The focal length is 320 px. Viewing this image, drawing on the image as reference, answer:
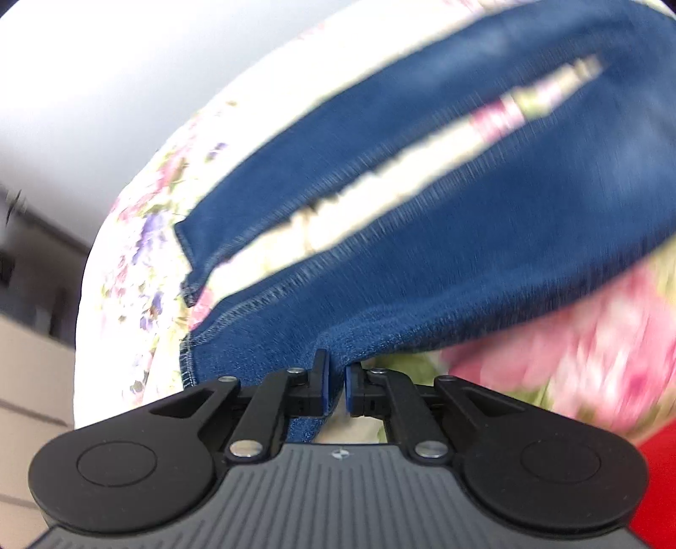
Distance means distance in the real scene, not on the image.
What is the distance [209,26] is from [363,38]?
1.448 m

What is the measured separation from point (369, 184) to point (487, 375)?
0.684ft

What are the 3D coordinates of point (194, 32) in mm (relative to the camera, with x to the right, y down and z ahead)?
(-808, -1398, 1205)

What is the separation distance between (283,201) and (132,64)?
1.835 m

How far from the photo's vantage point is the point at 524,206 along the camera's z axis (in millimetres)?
216

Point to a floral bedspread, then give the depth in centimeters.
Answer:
[140, 237], 49.0 centimeters

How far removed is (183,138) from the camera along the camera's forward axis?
2.104ft

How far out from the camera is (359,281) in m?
0.247

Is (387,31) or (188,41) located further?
(188,41)

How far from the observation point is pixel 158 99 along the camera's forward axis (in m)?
1.442

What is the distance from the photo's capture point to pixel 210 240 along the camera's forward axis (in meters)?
0.370

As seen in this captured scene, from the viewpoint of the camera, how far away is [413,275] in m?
0.233

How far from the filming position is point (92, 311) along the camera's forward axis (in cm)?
45.1

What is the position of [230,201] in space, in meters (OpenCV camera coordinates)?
(-0.146, -0.107, 0.393)

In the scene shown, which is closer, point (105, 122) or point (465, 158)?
point (465, 158)

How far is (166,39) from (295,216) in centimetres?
180.4

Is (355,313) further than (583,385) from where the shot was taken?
Yes

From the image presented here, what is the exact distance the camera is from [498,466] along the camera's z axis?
0.050m
